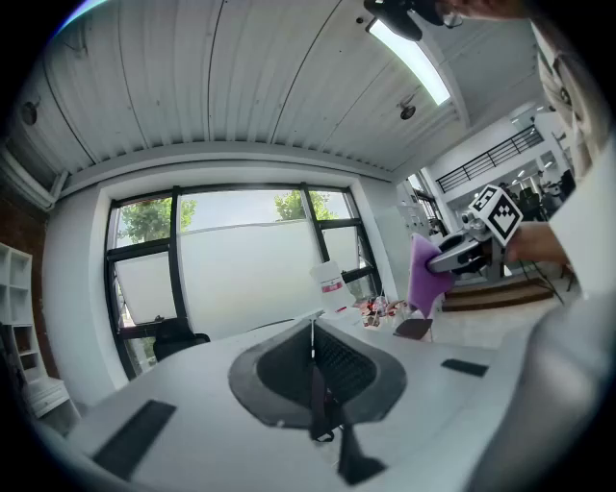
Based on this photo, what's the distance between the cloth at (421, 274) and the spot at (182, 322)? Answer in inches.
I get 54 inches.
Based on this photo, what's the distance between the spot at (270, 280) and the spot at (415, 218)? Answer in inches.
I get 90 inches.
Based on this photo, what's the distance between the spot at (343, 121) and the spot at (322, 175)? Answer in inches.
I get 31 inches.
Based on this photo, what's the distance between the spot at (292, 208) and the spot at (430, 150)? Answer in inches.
I get 107 inches.
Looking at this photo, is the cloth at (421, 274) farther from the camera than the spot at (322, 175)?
no
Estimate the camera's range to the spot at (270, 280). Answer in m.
That's 1.63 metres.
